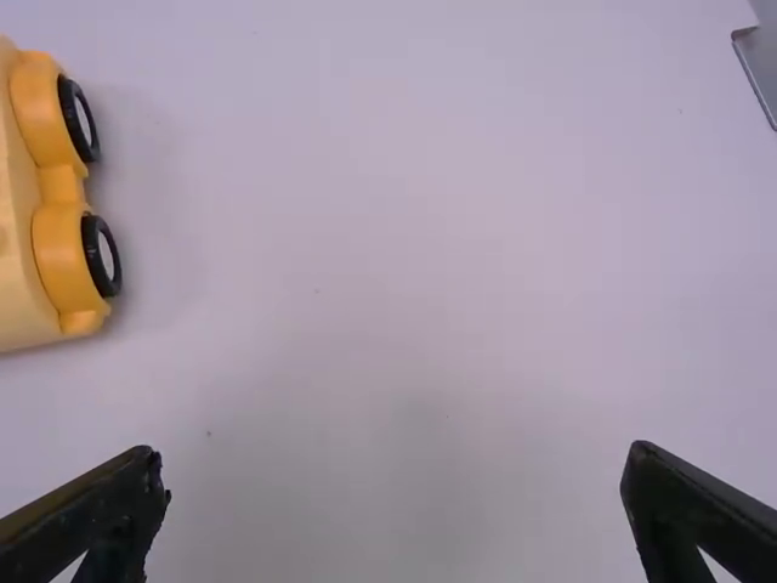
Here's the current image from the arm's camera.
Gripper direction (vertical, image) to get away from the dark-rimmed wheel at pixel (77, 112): down.
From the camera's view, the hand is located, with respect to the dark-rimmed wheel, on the right.
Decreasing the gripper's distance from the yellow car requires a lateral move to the left.
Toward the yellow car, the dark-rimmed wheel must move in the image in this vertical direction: down.
